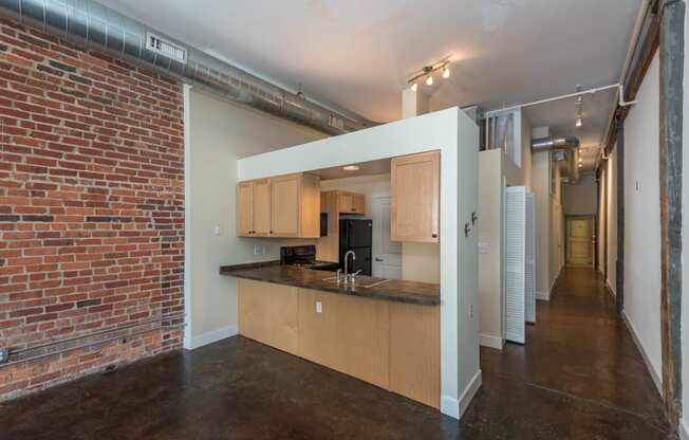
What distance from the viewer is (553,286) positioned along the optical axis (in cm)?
761

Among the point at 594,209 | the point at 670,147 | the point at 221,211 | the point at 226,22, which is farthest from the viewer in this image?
the point at 594,209

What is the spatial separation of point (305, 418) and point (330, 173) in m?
2.44

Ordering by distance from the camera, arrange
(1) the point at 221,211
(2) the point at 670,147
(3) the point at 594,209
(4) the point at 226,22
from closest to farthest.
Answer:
(2) the point at 670,147 < (4) the point at 226,22 < (1) the point at 221,211 < (3) the point at 594,209

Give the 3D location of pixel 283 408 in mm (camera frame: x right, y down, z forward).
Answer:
(-493, 1530, 2582)

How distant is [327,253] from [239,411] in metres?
3.00

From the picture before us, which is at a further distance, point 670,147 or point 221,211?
point 221,211

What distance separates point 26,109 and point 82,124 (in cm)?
38

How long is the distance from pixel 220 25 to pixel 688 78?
372 cm

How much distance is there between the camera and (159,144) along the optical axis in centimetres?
357

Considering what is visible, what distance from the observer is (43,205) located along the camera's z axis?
280cm

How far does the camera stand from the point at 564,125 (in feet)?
20.2

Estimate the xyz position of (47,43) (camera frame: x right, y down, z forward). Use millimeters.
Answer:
(-2623, -1551, 2807)

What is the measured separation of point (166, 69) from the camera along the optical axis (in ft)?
9.50

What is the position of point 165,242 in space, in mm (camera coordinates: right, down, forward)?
(-2031, 258, 3609)

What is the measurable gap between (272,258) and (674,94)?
4.50 m

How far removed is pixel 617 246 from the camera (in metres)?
5.29

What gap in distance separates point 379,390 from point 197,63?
3.48m

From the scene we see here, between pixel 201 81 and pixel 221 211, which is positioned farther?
pixel 221 211

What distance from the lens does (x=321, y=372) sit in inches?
125

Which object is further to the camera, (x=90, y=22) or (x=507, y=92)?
(x=507, y=92)

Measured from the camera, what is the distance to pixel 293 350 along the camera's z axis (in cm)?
362

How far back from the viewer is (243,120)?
171 inches
